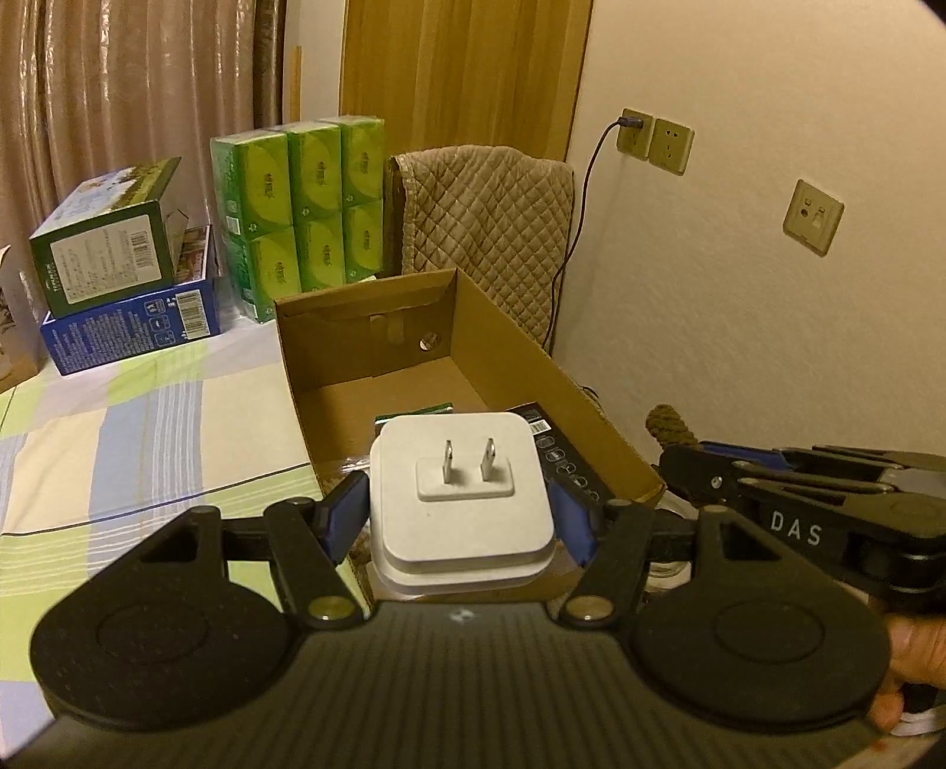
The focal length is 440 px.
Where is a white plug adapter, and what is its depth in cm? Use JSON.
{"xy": [461, 516], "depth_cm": 12.8}
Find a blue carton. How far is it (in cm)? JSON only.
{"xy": [172, 316], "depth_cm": 50.4}
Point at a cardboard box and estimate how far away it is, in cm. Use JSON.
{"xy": [110, 244], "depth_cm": 40.0}
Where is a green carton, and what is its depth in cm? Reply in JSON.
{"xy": [251, 161], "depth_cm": 45.7}
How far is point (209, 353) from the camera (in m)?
0.53
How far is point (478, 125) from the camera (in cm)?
74.2
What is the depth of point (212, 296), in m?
0.53
